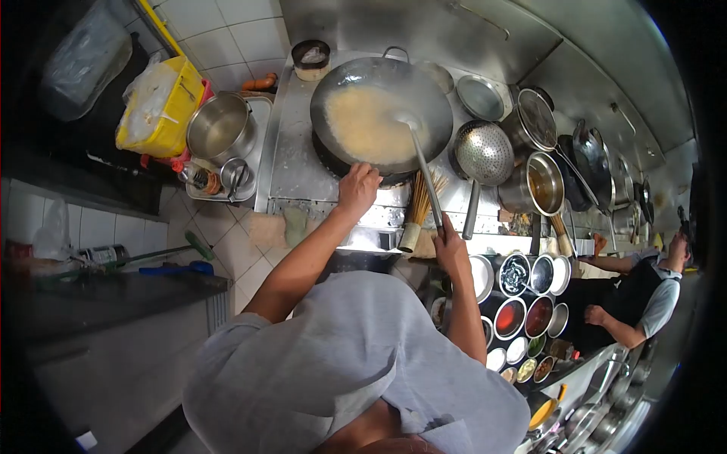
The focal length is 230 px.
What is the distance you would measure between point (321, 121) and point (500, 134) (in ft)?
2.176

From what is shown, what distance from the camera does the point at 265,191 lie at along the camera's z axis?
77.6cm

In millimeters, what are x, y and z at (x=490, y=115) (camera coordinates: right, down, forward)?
(608, -445, 832)

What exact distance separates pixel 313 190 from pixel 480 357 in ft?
2.296

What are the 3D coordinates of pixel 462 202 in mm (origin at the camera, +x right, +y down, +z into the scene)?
(396, -47, 784)

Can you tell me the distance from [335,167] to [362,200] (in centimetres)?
34.3

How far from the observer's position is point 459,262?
0.438 m

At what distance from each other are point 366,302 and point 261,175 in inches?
24.20

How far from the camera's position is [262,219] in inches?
28.80

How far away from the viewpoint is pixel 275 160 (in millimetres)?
792

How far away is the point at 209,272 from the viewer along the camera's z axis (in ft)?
4.550

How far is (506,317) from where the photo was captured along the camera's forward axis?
618 mm

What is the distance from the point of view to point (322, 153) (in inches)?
31.71

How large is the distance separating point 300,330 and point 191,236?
161.4 cm

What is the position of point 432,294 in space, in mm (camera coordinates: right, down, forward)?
(397, 401, 1081)

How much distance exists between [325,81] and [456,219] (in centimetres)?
66.2

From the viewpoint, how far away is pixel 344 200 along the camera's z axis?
50.7cm

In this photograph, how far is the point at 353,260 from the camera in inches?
55.05
